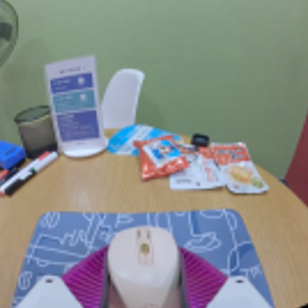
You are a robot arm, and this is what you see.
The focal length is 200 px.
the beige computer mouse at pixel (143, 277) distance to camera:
11 cm
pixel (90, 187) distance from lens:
32 cm
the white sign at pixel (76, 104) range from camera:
36 cm
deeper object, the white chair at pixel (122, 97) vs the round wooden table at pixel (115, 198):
the white chair
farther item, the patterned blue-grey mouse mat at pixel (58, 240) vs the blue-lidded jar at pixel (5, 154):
the blue-lidded jar
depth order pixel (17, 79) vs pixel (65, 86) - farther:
pixel (17, 79)
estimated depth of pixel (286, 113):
119 cm
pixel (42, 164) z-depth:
36 cm
